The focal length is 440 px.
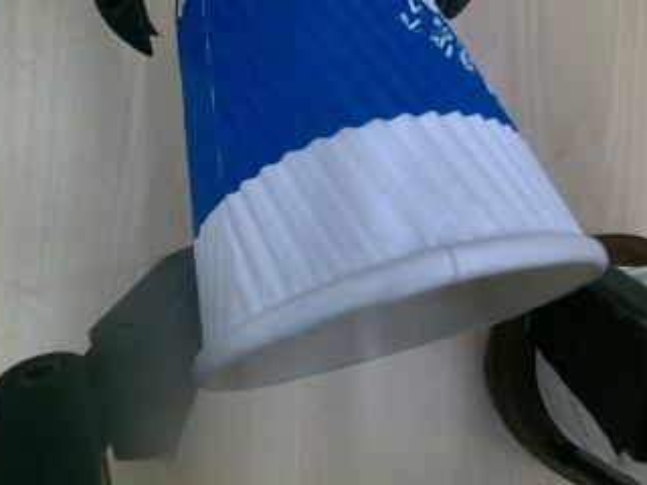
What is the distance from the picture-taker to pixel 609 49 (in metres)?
0.194

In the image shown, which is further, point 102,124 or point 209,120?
point 102,124

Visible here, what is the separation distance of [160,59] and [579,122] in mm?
178

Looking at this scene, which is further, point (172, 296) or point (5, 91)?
point (5, 91)

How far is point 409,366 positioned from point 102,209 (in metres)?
0.135

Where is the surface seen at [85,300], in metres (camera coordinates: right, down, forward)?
(-0.089, 0.022, 0.166)

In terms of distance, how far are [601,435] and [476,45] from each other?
0.156 m

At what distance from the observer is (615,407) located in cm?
7.2

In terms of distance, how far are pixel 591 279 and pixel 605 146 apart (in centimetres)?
15.5

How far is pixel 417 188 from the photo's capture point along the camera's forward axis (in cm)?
5.2

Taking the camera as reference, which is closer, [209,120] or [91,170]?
[209,120]

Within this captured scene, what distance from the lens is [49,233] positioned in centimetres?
16.5

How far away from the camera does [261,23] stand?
0.062 metres

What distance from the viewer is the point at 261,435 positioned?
0.562ft

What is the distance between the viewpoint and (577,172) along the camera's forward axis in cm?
19.0

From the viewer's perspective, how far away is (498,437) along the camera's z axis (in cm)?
18.2

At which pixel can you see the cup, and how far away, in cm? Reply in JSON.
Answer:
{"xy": [362, 182], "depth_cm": 5.2}

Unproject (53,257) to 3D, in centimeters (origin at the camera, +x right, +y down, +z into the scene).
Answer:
(-10.0, 0.6, 16.5)
